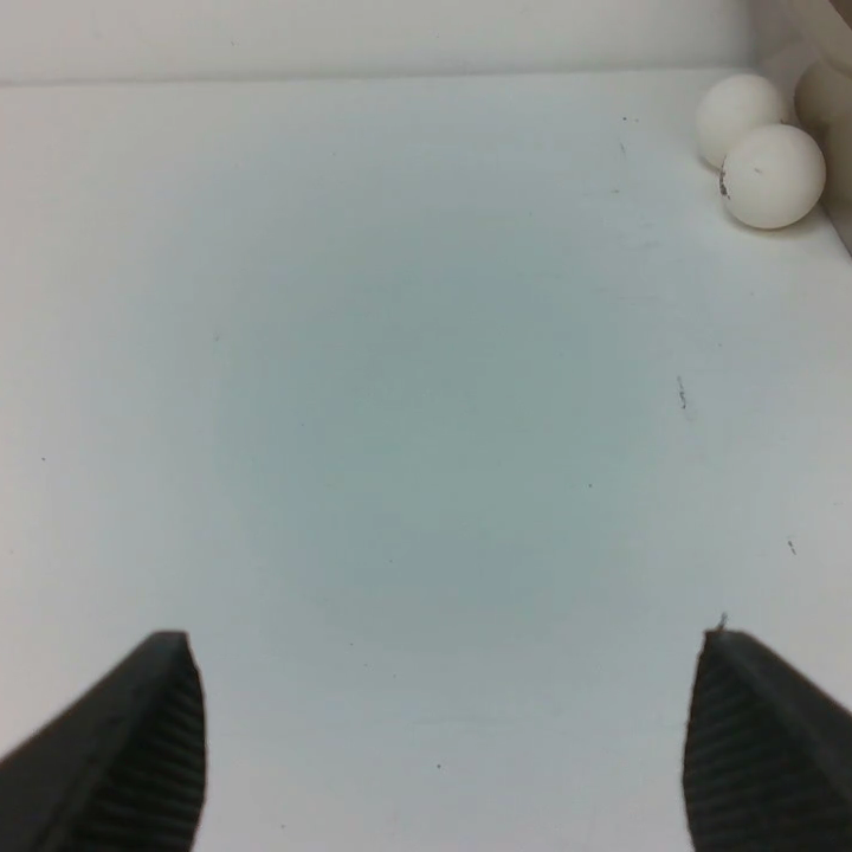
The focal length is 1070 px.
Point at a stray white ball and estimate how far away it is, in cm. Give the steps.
Position in the image: (775, 161)
Endpoints: (738, 143), (807, 212)
Apparent size = √((807 − 738)² + (212 − 143)²) = 98 px
Real size ≈ 3.8 cm
Depth = focal length × real size ÷ apparent size = 1070 × 3.8 ÷ 98 = 41.5 cm
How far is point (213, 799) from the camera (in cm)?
25.2
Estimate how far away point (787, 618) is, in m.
0.289
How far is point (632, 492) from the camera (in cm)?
32.5
